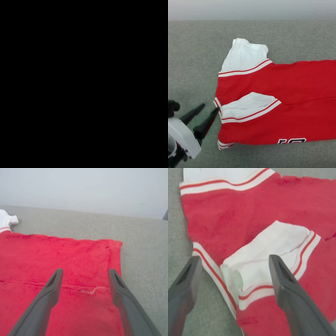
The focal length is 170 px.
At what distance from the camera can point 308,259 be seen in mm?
221

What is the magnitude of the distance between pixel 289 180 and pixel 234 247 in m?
0.173

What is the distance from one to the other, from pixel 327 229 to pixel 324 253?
0.183 ft

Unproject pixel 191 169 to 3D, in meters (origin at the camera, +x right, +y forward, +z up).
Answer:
(-0.075, 0.192, 0.103)

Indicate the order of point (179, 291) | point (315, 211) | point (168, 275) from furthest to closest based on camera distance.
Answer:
point (315, 211), point (168, 275), point (179, 291)

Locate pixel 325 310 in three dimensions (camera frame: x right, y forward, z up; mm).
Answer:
(84, 207, -66)

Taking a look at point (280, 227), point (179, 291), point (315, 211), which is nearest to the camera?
point (179, 291)

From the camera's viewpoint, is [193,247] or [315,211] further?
[315,211]

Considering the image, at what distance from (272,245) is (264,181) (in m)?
0.111

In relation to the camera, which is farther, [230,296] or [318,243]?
[318,243]

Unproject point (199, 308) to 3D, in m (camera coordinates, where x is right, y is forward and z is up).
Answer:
(-0.048, 0.153, -0.050)

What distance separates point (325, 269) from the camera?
0.771 ft

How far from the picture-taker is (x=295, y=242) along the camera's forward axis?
0.704 feet

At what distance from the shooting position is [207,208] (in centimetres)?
18.1

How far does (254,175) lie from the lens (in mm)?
238

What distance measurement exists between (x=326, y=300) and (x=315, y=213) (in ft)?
0.462

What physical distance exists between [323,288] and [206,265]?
145 mm

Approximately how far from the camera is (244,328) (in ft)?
0.489

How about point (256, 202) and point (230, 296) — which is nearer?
point (230, 296)

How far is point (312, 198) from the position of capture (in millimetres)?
298

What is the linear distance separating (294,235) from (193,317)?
14.7 cm

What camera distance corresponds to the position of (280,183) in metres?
0.266

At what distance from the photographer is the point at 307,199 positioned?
29.2 cm
